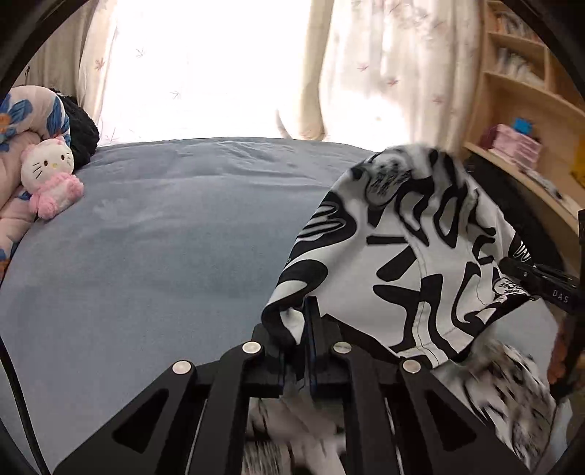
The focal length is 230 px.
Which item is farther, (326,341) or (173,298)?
(173,298)

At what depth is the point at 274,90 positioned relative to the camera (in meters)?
0.70

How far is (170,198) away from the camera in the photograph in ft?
1.29

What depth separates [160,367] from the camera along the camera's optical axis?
0.593 ft

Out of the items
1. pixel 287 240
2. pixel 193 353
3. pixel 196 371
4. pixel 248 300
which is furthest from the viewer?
pixel 287 240

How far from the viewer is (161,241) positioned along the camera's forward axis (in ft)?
1.01

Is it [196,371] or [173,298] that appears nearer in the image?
[196,371]

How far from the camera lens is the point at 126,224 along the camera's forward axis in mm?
316

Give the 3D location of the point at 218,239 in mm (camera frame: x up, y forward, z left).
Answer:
(14, 332, 112)

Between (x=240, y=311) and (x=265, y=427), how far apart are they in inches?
5.34

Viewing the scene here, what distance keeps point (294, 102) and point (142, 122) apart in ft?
1.98

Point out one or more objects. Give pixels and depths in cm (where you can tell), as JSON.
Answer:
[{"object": "wooden bookshelf", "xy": [523, 110]}, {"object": "Hello Kitty plush", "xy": [52, 175]}, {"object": "flowered pillow", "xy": [22, 121]}, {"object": "blue-grey bed", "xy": [165, 226], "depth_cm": 33.3}]

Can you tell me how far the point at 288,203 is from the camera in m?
0.44

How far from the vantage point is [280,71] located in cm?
65.0

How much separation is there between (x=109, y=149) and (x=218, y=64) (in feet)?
1.66

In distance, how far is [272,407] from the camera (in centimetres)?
16.8

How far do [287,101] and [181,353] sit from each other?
0.88 m

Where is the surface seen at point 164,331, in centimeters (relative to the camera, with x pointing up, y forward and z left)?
(-9.2, 21.2, 14.2)
